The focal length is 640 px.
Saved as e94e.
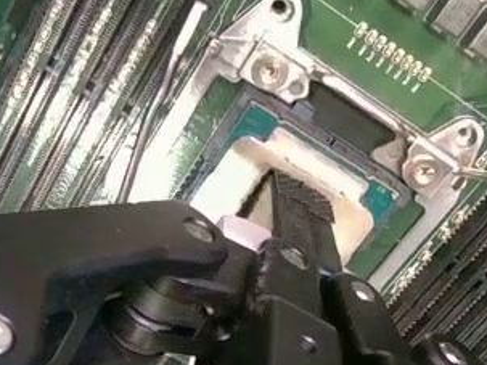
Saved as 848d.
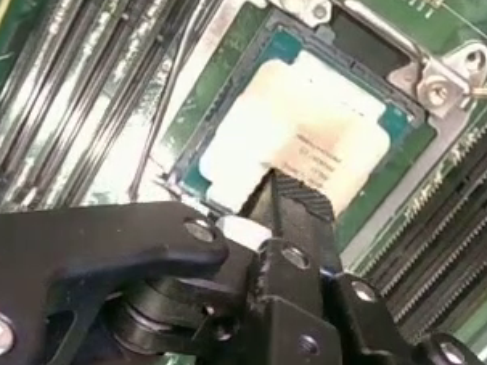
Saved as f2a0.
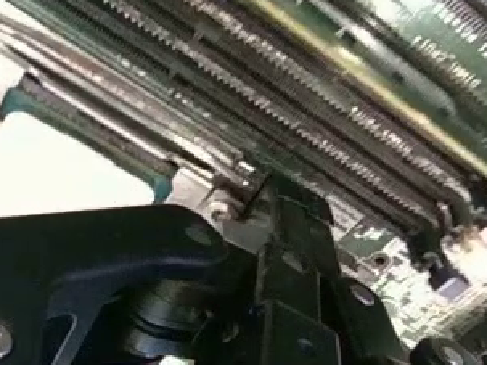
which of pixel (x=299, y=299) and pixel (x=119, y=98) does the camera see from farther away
pixel (x=119, y=98)

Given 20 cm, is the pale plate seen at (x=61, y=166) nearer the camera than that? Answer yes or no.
yes

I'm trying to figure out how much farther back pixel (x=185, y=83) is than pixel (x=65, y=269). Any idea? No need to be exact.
about 6 cm

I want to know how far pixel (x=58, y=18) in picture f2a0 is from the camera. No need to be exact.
about 14 cm

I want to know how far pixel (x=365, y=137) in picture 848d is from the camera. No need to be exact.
about 18 cm

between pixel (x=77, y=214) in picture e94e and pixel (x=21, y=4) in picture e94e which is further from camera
pixel (x=21, y=4) in picture e94e

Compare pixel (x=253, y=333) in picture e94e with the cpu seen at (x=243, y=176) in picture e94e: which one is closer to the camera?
pixel (x=253, y=333) in picture e94e

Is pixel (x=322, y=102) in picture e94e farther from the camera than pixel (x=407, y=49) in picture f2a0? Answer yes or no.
yes

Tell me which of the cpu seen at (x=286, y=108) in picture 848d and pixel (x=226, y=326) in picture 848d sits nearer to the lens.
pixel (x=226, y=326) in picture 848d

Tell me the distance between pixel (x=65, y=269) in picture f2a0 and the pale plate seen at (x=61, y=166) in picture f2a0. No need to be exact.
about 7 cm

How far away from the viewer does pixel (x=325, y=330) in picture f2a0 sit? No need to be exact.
about 10 cm

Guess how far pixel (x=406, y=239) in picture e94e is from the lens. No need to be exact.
about 17 cm

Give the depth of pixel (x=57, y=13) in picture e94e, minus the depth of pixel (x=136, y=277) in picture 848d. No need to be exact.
5 cm

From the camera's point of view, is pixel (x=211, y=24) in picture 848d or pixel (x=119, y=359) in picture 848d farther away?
pixel (x=211, y=24) in picture 848d

